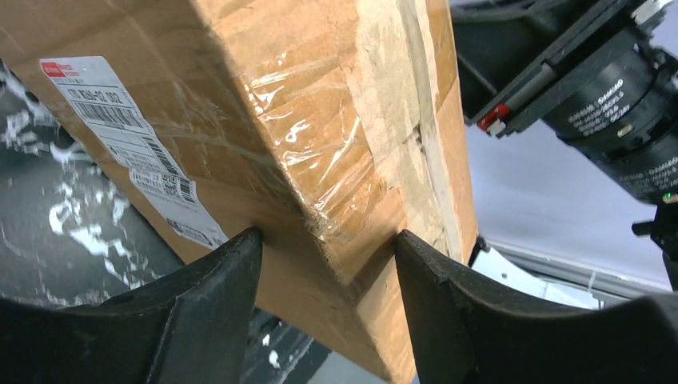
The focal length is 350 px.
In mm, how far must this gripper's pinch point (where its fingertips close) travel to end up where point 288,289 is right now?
38

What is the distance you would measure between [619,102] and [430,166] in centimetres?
11.4

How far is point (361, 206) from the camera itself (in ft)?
0.431

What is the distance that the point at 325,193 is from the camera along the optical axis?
11.5cm

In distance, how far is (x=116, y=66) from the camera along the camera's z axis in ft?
0.389

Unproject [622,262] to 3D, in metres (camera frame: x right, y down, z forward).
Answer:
(0.523, 0.120, 0.615)

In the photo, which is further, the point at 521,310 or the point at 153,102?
the point at 153,102

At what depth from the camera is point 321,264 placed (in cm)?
12.8

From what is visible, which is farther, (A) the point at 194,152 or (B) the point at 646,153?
(B) the point at 646,153

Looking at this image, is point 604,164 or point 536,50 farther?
point 604,164

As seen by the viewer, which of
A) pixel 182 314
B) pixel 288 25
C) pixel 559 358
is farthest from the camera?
pixel 288 25

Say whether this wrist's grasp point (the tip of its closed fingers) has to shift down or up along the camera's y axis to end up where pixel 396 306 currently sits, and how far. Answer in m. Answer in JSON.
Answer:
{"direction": "down", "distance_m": 0.035}

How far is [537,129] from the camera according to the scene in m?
0.570

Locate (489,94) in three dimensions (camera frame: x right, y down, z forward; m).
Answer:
(0.093, -0.060, 0.204)

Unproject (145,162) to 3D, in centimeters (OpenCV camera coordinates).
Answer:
(-9.1, -1.6, 16.8)

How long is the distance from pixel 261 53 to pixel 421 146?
91 mm

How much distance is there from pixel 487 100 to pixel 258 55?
16.2 centimetres

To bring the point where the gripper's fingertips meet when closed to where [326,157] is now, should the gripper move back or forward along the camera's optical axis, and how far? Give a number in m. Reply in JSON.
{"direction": "back", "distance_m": 0.036}

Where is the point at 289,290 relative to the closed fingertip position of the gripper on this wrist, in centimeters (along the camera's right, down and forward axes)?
(-1.9, 2.9, 1.8)

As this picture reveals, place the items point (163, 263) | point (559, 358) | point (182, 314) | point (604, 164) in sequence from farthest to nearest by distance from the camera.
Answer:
point (163, 263), point (604, 164), point (182, 314), point (559, 358)

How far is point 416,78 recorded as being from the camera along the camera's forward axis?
14.6 centimetres

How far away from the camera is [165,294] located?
77mm

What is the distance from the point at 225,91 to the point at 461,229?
6.54 inches

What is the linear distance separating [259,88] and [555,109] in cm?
18.2

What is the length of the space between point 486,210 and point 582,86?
0.610 meters

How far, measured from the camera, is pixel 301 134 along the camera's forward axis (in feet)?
0.342

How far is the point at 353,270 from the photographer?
0.440ft
